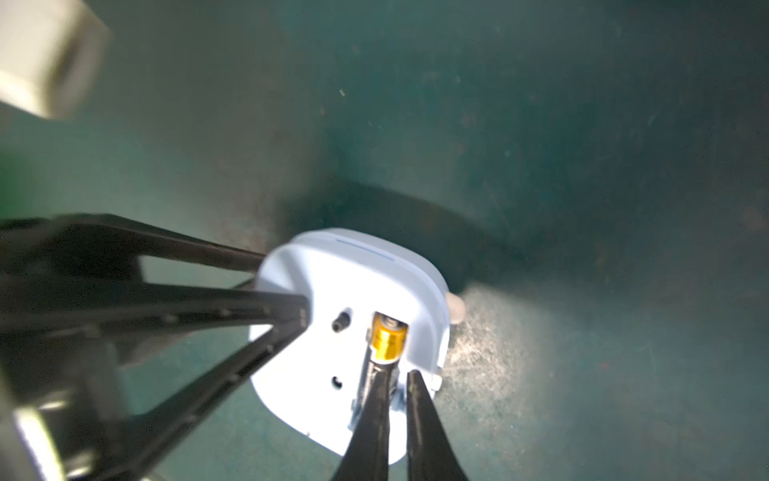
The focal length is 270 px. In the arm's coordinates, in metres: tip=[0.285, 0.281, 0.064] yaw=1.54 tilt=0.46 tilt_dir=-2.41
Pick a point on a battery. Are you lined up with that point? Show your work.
Battery: pixel (388, 329)
Where the gripper would land: (399, 373)
Gap right in the image ≈ -0.004 m
Gap up in the image ≈ 0.016 m
Image right, in the arm's axes = (cos(yaw), sin(yaw)) = (cos(1.54), sin(1.54)) = (0.031, 1.000)
Image up, in the arm's axes = (-sin(yaw), cos(yaw)) = (-1.000, 0.031)
Move = gap right × image right + gap up × image up = -0.004 × (0.031, 1.000) + 0.016 × (-1.000, 0.031) = (-0.016, -0.004) m
New position = tip + move = (0.285, 0.281) + (-0.016, -0.004) = (0.269, 0.277) m
Distance to move = √((-0.016)² + (-0.004)²) = 0.016 m
Lined up (within 0.02 m)? 0.016 < 0.02, so yes
